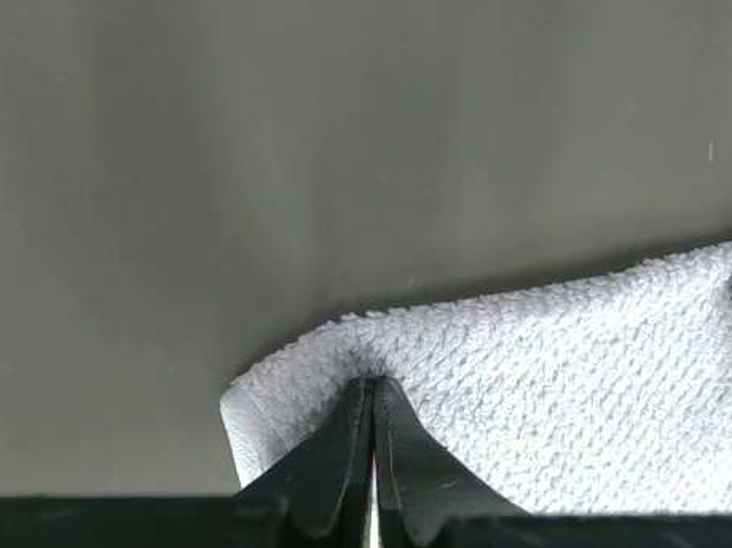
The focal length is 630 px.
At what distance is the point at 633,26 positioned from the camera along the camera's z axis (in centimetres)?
13.4

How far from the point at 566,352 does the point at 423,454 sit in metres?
0.08

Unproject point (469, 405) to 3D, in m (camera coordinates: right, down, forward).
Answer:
(0.027, 0.034, 0.158)

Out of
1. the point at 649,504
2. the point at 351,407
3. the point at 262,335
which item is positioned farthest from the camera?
the point at 649,504

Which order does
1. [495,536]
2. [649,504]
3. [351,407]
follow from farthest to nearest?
[649,504], [351,407], [495,536]

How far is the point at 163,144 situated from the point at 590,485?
0.14 m

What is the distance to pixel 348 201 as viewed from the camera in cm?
13.4

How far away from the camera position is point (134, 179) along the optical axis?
122 millimetres

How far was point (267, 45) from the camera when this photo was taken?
11.9cm

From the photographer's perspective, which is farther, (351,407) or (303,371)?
(303,371)

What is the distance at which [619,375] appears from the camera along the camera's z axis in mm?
166

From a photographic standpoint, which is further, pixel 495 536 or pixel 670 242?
pixel 670 242

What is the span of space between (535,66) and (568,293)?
5.4 centimetres

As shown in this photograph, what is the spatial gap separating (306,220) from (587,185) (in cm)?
6.5

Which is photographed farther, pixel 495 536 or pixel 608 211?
pixel 608 211

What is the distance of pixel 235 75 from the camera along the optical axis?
4.73 inches

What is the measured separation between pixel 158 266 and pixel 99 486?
0.06m

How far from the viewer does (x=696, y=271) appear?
158 mm

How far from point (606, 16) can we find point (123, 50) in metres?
0.10

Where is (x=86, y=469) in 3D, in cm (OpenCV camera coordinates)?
(-6.5, 4.5, 14.1)

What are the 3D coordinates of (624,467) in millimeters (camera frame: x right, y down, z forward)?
(75, 56, 176)

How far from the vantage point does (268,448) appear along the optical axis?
0.468 feet

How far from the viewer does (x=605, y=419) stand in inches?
6.69
